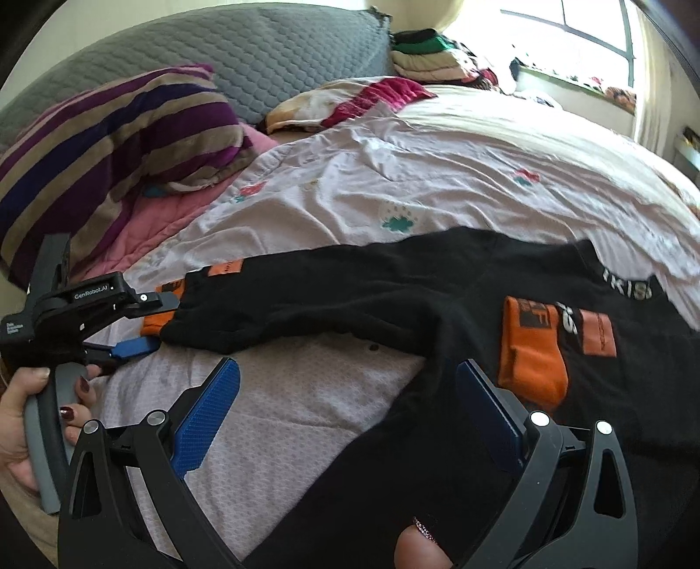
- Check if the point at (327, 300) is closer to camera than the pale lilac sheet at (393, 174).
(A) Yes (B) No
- A
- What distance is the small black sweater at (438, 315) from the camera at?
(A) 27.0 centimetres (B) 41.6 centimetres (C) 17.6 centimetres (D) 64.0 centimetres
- C
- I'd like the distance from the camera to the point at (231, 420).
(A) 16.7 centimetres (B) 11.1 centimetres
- A
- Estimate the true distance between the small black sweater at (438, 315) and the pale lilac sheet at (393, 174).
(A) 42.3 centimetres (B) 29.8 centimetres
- B
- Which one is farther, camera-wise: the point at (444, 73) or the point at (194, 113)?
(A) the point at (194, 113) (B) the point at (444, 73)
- B
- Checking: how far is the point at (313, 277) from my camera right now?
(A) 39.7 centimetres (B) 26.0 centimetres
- B
